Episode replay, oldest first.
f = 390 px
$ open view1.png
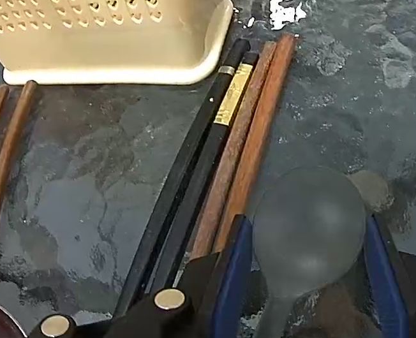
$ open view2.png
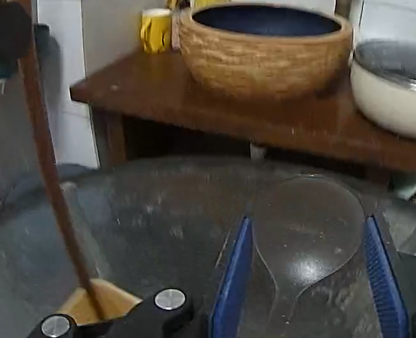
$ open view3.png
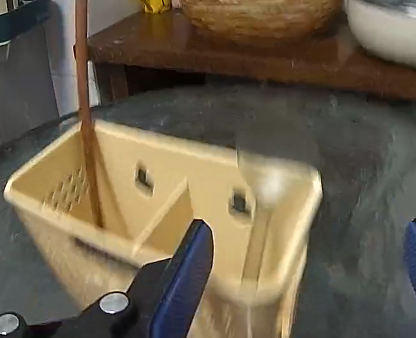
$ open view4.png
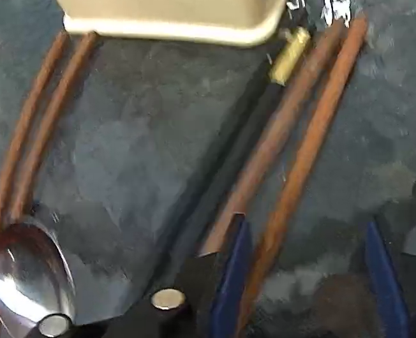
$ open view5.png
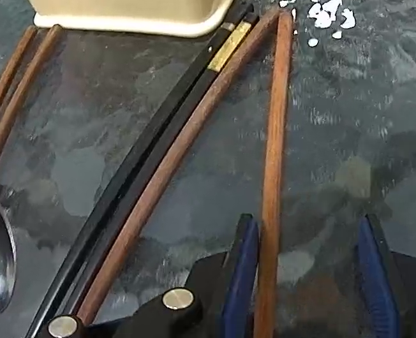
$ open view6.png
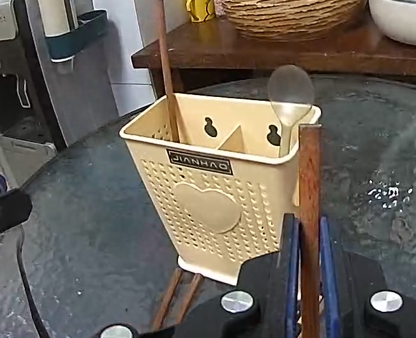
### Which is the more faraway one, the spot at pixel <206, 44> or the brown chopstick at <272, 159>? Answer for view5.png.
Of the spot at pixel <206, 44> and the brown chopstick at <272, 159>, the more remote from the camera is the spot at pixel <206, 44>.

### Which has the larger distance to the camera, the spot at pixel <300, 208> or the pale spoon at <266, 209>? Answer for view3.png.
Comparing the spot at pixel <300, 208> with the pale spoon at <266, 209>, the object at greater depth is the pale spoon at <266, 209>.

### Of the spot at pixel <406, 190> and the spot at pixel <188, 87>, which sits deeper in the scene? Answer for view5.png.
Comparing the spot at pixel <188, 87> and the spot at pixel <406, 190>, the more distant object is the spot at pixel <188, 87>.

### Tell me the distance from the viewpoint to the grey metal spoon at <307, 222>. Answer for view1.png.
The grey metal spoon at <307, 222> lies at roughly 12.3 cm from the camera.

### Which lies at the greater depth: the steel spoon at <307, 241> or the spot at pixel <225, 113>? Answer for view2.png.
From the camera's viewpoint, the farther of the steel spoon at <307, 241> and the spot at pixel <225, 113> is the spot at pixel <225, 113>.

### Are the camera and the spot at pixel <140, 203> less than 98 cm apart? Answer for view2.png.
Yes.

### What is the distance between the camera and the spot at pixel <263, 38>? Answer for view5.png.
The distance between the camera and the spot at pixel <263, 38> comes out to 18.1 cm.

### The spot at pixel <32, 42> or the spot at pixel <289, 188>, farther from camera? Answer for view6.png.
Ranking the spot at pixel <32, 42> and the spot at pixel <289, 188> by depth, the farther comes out as the spot at pixel <32, 42>.

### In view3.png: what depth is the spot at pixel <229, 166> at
Relative to the camera, the spot at pixel <229, 166> sits at a depth of 19.3 cm.

